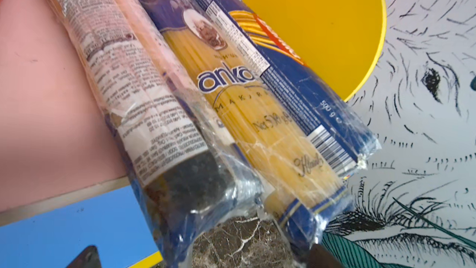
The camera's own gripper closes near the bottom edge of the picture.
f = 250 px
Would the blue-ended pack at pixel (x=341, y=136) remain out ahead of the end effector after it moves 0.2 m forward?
no

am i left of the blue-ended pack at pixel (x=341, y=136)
yes

